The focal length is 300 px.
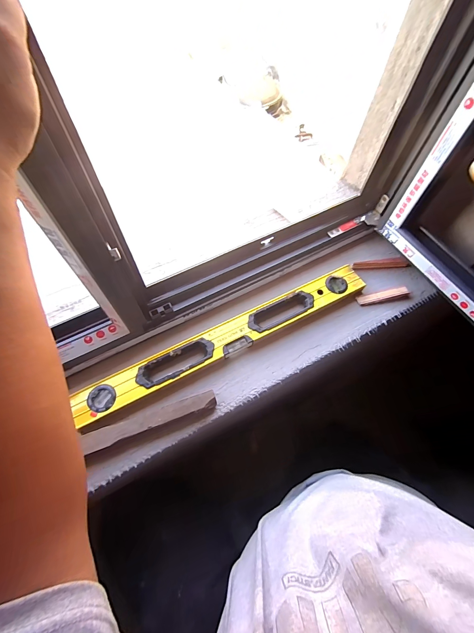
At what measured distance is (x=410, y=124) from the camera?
519mm

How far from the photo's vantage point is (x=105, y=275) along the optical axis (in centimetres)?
37.7

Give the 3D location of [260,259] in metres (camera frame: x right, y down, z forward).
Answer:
(0.048, -0.117, 0.609)

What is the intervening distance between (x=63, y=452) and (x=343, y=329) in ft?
1.635

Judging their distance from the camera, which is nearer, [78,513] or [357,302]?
[78,513]

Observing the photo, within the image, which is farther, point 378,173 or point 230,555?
point 378,173

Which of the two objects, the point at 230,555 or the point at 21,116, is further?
the point at 230,555

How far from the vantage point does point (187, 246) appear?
0.662 meters

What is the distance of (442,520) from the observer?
1.187ft

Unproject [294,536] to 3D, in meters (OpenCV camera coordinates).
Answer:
(0.070, 0.265, 0.360)

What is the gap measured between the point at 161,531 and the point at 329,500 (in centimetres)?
34.3

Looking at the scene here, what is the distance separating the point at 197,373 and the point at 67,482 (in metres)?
0.330

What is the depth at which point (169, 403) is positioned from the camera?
49.2 centimetres

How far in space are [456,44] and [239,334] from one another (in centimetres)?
53.4

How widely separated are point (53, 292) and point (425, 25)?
81.5 centimetres

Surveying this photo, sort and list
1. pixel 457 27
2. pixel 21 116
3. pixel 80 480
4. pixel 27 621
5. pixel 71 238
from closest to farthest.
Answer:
pixel 27 621 < pixel 21 116 < pixel 80 480 < pixel 71 238 < pixel 457 27

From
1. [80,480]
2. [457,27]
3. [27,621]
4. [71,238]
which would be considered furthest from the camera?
[457,27]

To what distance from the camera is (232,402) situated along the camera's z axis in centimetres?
50.6

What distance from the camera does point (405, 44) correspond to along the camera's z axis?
20.43 inches

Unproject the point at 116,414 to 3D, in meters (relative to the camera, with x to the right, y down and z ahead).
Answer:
(-0.192, 0.156, 0.473)

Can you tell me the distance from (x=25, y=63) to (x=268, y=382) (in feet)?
1.551

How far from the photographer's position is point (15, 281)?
17.6 centimetres

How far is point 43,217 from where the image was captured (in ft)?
0.936
